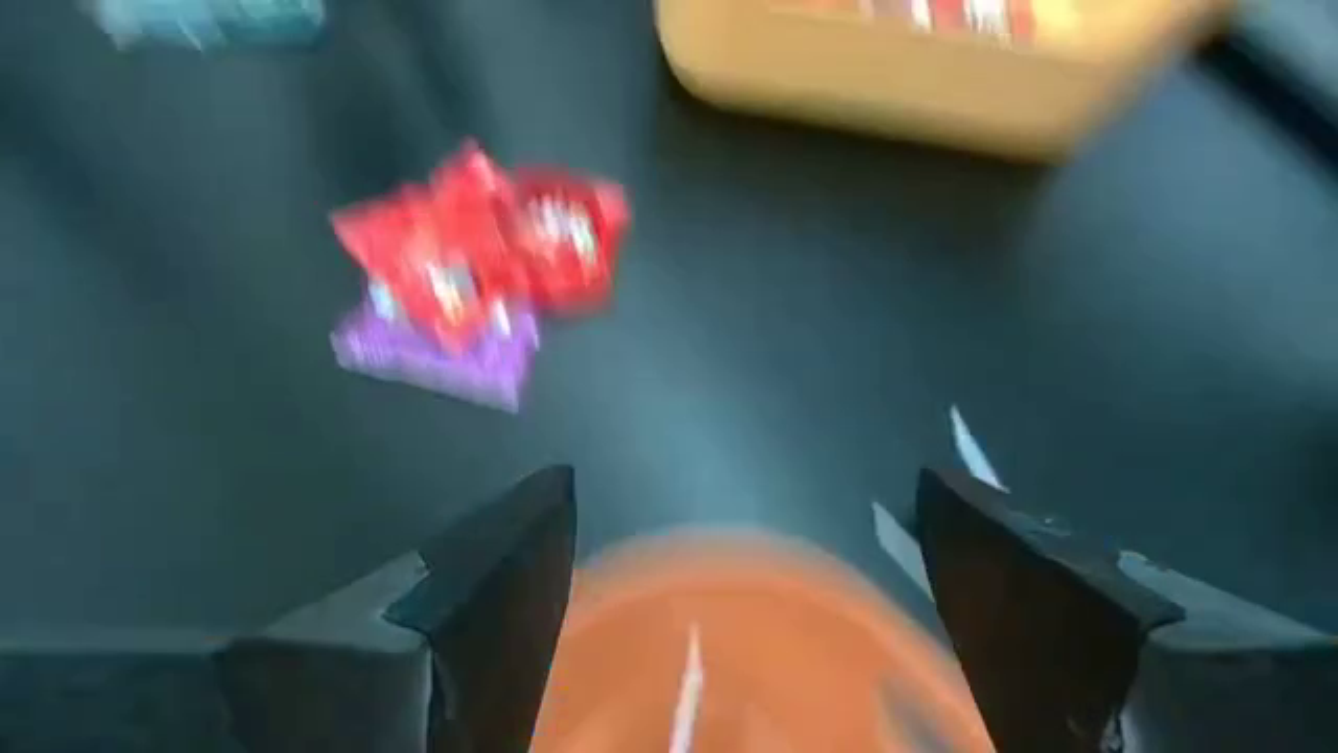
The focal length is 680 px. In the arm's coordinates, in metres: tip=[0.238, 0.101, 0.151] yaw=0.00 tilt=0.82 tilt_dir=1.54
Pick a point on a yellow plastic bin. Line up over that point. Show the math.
Yellow plastic bin: pixel (820, 61)
Going straight down, the gripper lands at: (692, 622)
Gap right in the picture ≈ 0.059 m
Gap up in the picture ≈ 0.250 m
Picture right, in the arm's axes = (cos(yaw), sin(yaw)) = (cos(0.00), sin(0.00)) = (1.000, 0.000)
Picture up, in the arm's axes = (-sin(yaw), cos(yaw)) = (0.000, 1.000)
Move = gap right × picture right + gap up × picture up = 0.059 × (1.000, 0.000) + 0.250 × (0.000, 1.000) = (0.059, 0.250) m
Goal = tip + move = (0.238, 0.101) + (0.059, 0.250) = (0.297, 0.351) m
Length of the move = √(0.059² + 0.250²) = 0.257 m
Lined up already (within 0.02 m)? 0.257 ≥ 0.02, so no
